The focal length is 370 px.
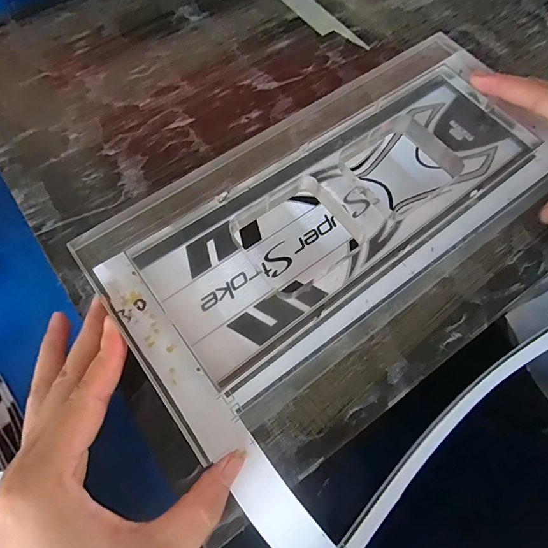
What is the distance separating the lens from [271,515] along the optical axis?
18.8 centimetres

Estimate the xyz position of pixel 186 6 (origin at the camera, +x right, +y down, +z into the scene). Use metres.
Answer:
(-0.080, -0.245, 0.348)

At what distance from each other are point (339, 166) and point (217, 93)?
0.127 m

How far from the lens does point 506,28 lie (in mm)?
334

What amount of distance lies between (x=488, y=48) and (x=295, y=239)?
26.1 centimetres

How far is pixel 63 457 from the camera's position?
16.3 centimetres

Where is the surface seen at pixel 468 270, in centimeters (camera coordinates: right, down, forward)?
(13.0, -0.2, 24.3)

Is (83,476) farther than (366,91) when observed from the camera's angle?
No

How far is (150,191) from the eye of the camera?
26.6 cm

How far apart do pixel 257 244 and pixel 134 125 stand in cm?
14.1

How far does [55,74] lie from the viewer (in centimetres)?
31.4

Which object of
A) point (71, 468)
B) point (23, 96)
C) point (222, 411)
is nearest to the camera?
point (71, 468)

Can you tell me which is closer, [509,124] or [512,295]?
[512,295]

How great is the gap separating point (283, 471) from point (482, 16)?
1.371 feet

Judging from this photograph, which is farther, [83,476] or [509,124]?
[509,124]

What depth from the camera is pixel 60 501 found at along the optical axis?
0.156m

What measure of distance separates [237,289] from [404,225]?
11.5 centimetres

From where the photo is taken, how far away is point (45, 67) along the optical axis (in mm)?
317

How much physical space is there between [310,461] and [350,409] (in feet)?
0.116

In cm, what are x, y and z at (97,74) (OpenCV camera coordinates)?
(-14.3, -16.3, 31.3)

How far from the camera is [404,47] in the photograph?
327 mm

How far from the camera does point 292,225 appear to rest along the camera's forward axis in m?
0.255

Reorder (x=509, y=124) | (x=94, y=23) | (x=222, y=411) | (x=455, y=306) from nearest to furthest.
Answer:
(x=222, y=411)
(x=455, y=306)
(x=509, y=124)
(x=94, y=23)
